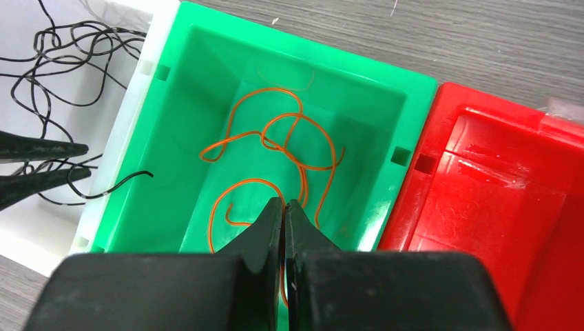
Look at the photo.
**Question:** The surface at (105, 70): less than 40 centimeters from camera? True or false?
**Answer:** True.

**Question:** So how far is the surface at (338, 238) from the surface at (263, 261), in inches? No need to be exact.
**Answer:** Somewhere around 5 inches.

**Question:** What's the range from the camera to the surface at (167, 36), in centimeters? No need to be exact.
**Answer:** Depth: 14 centimeters.

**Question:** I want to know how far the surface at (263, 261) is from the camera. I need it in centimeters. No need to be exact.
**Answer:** Somewhere near 7 centimeters.

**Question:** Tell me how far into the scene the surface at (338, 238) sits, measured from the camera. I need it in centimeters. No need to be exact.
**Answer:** The camera is 18 centimeters from the surface at (338, 238).

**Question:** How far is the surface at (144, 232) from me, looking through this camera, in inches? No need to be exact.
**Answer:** About 6 inches from the camera.

